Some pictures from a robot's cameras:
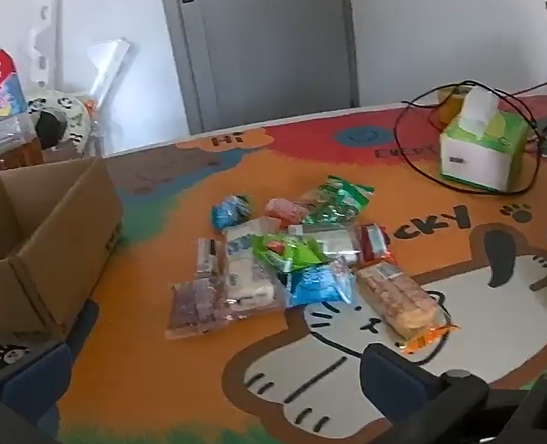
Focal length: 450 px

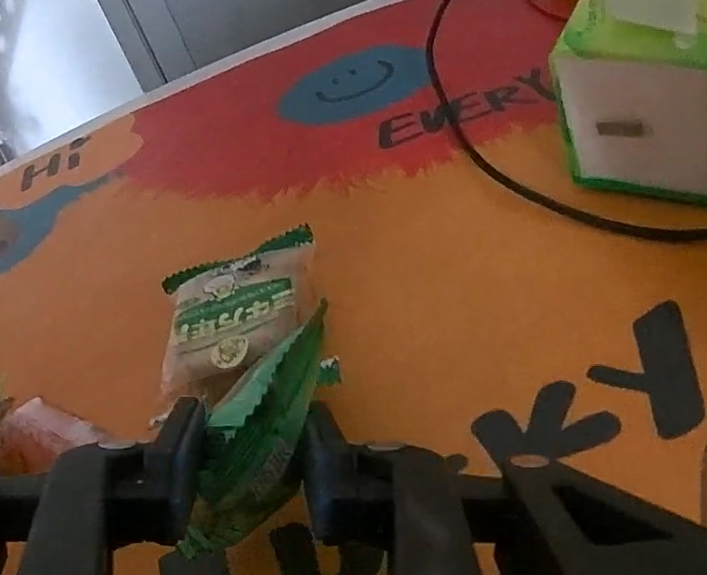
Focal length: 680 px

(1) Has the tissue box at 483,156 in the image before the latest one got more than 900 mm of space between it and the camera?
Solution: No.
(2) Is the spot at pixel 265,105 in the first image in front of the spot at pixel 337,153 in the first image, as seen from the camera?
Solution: No.
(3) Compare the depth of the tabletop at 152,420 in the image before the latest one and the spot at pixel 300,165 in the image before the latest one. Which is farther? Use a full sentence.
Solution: I think the spot at pixel 300,165 in the image before the latest one.
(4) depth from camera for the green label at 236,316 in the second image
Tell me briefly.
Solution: 207 mm.
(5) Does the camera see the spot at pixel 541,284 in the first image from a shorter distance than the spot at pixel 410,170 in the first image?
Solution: Yes.
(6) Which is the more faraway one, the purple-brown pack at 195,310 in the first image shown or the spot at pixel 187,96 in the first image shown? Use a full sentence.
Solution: I'd go with the spot at pixel 187,96 in the first image shown.
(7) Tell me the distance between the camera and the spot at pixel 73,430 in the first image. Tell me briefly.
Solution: The depth is 289 mm.
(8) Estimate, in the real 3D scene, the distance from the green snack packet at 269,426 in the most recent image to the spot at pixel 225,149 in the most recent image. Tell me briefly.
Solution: ~273 mm
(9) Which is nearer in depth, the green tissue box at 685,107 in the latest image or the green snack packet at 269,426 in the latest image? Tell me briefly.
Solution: It looks like the green snack packet is nearer.
